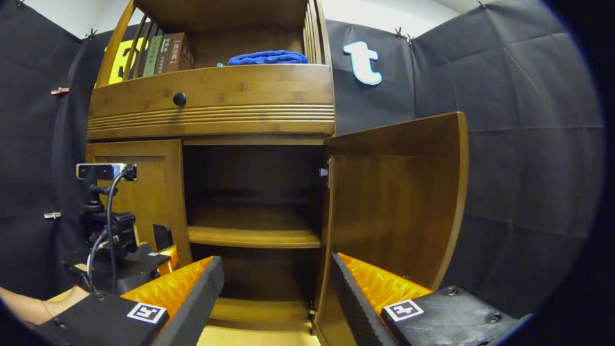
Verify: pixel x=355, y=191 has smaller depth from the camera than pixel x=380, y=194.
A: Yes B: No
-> B
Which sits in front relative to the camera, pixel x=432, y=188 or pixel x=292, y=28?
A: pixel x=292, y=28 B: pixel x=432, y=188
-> B
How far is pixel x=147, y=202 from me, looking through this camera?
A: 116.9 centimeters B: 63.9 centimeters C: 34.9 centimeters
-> C
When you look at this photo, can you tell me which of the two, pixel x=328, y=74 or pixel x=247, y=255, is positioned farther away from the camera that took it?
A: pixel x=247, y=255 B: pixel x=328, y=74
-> A
